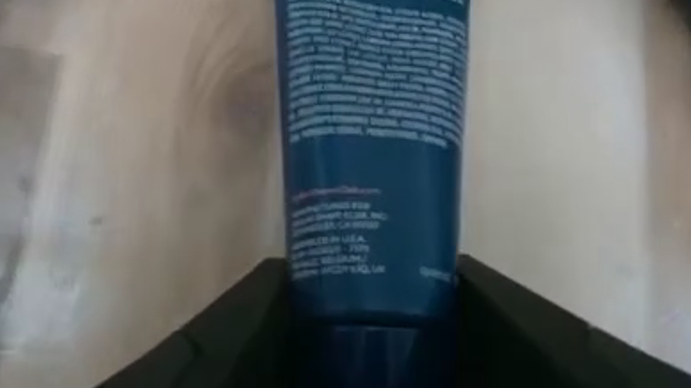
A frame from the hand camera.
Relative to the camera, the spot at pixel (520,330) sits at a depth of 8 cm.
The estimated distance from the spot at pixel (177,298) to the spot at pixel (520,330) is 6 cm.
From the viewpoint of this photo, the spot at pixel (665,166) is 14 cm away.
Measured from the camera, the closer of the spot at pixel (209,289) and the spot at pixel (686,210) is the spot at pixel (209,289).
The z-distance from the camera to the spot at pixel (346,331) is 9 cm.
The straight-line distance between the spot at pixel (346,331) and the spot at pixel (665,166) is 10 cm.
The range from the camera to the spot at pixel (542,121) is 14 cm.
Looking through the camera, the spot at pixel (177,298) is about 11 cm away.
